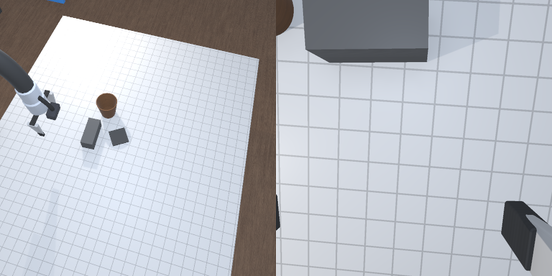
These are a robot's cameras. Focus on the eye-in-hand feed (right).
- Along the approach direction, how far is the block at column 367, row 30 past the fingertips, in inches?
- 3.8 inches
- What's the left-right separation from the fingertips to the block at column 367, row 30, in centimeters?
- 3.0 centimeters to the left
